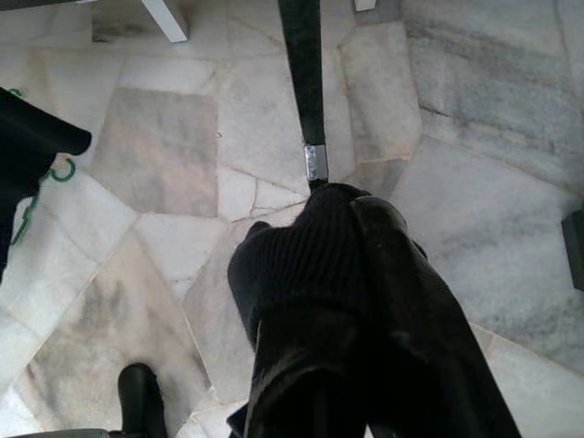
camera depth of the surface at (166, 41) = 30 in.
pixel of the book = No book visible.
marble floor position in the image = (147, 147)
